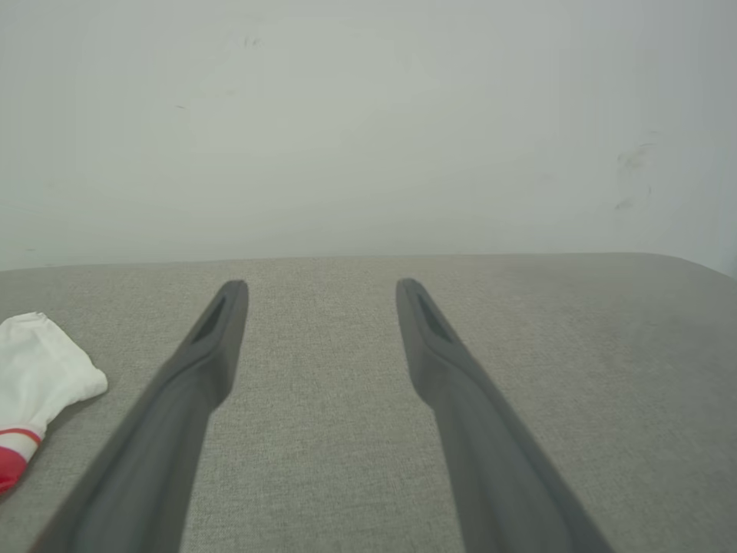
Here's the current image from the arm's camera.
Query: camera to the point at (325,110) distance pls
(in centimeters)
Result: roughly 57.8 cm
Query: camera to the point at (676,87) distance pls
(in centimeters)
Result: roughly 72.1 cm
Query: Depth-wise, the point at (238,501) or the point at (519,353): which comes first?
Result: the point at (238,501)
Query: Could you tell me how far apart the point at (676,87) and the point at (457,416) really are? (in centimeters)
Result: roughly 94.5 cm
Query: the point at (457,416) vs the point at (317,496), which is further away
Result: the point at (317,496)
